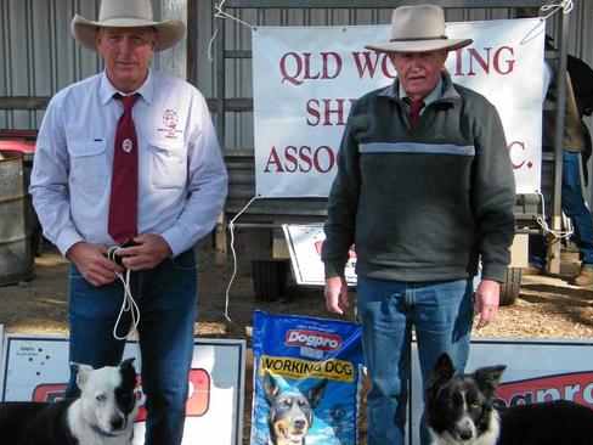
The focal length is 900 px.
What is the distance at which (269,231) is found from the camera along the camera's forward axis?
20.3ft

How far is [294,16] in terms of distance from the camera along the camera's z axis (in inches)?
385

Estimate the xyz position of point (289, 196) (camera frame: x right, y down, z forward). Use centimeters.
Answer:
(-4, -16, 552)

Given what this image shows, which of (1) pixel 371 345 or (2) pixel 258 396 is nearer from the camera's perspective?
(1) pixel 371 345

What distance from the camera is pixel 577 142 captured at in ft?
23.9

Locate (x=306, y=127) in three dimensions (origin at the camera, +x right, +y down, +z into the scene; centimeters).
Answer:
(6, -58, 542)

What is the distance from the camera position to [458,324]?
3325mm

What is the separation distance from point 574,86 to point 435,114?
4.79 m

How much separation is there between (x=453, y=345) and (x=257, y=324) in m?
1.13

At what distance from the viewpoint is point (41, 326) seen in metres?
6.51

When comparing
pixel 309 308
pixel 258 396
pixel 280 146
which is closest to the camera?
pixel 258 396

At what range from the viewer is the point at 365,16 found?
978 centimetres

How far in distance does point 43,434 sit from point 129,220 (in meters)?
0.87

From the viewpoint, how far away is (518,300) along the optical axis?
7242 mm

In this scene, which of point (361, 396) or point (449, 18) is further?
point (449, 18)

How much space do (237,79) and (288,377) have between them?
6.29 metres

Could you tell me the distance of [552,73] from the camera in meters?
5.86

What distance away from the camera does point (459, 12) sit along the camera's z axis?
972 centimetres

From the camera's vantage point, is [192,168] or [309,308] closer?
[192,168]

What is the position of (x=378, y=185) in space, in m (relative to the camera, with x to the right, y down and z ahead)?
(0.29, -0.13, 3.19)

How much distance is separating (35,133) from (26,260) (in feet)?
6.03

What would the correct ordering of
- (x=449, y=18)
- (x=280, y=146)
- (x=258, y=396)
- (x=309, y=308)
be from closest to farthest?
(x=258, y=396) → (x=280, y=146) → (x=309, y=308) → (x=449, y=18)

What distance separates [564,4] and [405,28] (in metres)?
2.37
